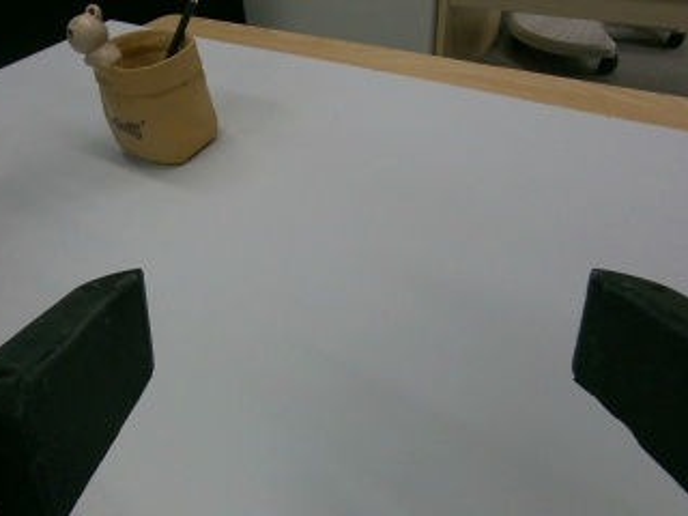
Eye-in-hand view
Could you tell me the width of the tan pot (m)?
0.074 metres
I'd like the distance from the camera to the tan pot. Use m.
0.321 metres
